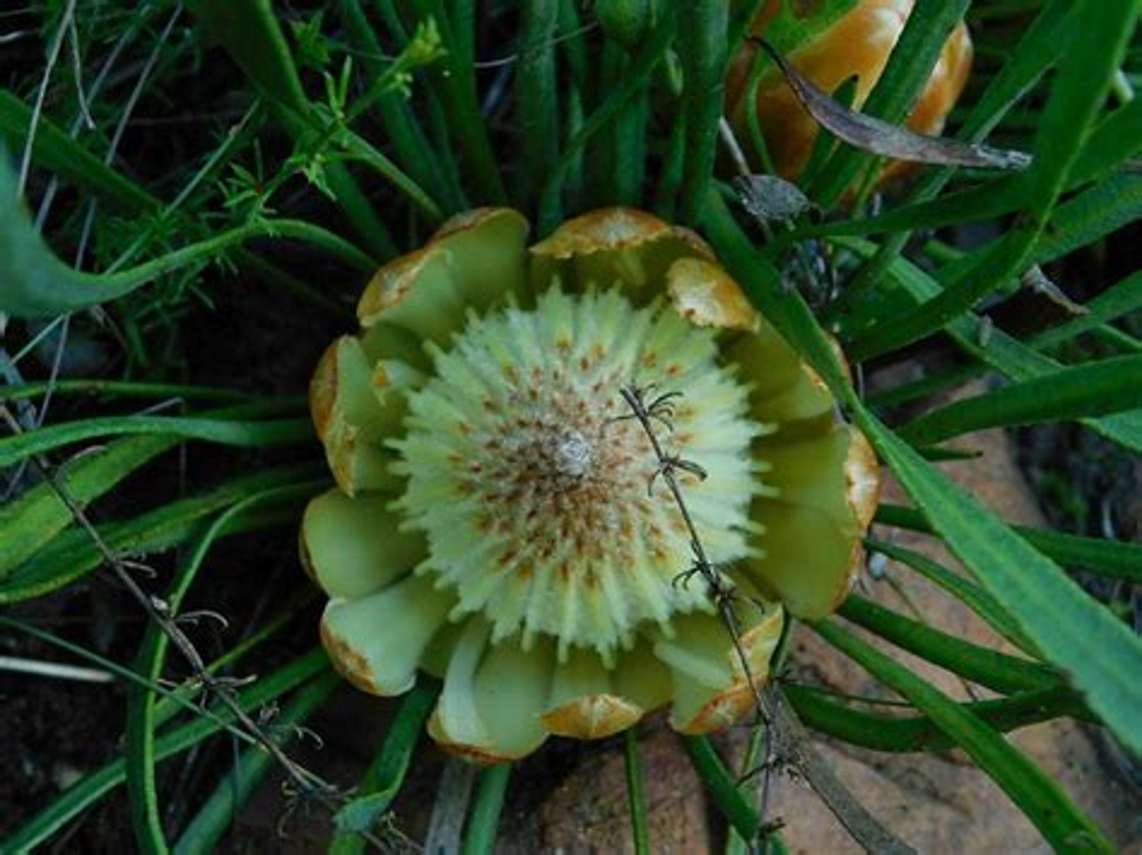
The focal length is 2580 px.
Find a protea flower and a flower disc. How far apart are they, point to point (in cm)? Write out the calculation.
Protea flower: pixel (567, 485), depth ≈ 34.6 cm
Flower disc: pixel (574, 468), depth ≈ 34.3 cm
Offset in the image plane ≈ 0.3 cm
Depth offset = 34.6 - 34.3 = 0.3 cm
Straight-line distance = √(offset in the image plane² + depth offset²) = √(0.3² + 0.3²) = 0.4 cm
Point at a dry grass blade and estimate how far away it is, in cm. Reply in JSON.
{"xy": [890, 133], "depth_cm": 32.7}
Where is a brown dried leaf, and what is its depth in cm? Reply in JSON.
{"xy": [772, 196], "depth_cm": 34.5}
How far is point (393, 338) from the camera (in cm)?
36.7
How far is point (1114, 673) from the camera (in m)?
0.287
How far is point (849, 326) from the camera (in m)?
0.363
